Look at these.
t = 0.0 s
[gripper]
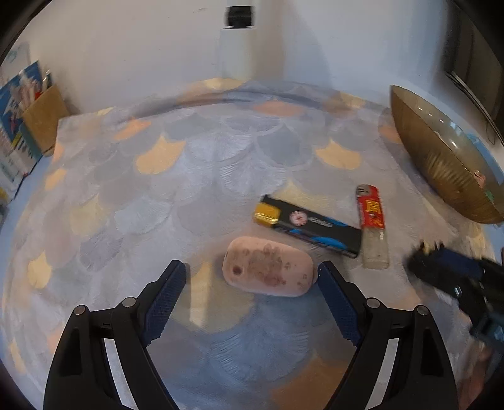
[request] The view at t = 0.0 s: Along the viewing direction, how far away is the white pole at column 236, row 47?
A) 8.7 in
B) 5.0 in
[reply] A
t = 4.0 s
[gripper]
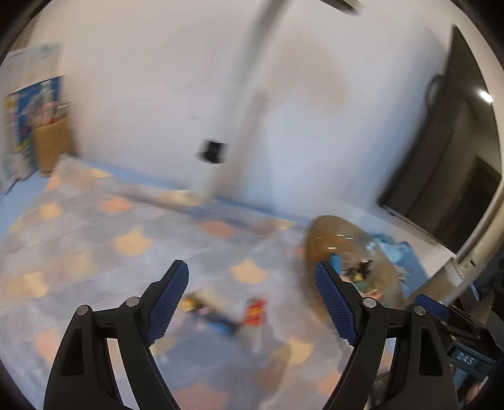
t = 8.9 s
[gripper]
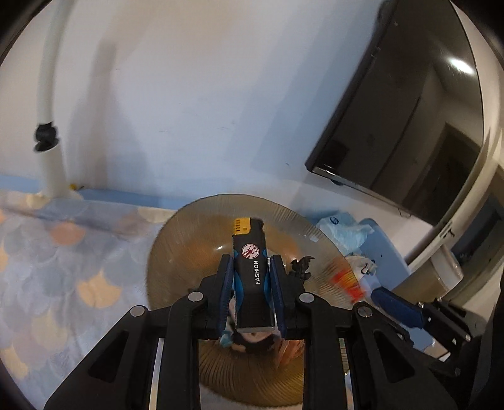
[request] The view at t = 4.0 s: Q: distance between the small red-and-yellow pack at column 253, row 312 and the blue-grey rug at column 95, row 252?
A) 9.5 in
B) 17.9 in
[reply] A
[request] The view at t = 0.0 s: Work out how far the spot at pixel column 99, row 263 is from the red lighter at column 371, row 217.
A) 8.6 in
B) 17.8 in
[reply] A
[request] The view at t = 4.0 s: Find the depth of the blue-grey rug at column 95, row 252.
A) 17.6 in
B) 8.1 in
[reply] B
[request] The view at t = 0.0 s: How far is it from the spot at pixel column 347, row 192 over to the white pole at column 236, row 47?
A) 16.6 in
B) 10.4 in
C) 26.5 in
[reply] B
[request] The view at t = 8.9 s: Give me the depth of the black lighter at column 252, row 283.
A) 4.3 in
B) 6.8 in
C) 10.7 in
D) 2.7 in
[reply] A
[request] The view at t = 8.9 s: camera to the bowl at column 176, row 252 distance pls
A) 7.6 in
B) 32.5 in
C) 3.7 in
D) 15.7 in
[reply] A
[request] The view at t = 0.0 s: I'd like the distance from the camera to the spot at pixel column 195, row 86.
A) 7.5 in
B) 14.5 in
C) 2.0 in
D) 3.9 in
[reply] A
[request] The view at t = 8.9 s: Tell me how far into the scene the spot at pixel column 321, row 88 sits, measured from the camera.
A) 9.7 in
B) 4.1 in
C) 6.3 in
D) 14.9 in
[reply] A
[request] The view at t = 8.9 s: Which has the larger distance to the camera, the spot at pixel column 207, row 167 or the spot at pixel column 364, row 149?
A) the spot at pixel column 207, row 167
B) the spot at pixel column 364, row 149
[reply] A
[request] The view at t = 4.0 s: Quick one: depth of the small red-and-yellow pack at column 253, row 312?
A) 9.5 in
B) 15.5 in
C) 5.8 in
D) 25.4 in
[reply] A
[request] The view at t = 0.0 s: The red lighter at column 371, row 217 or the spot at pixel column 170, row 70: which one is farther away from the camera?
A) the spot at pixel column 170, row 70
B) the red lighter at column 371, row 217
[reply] A
